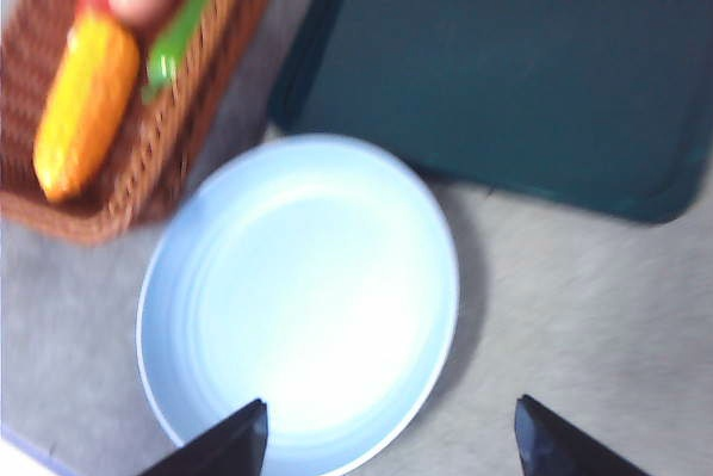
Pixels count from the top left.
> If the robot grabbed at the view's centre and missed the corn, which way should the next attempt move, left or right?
Left.
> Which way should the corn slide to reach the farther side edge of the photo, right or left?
Right.
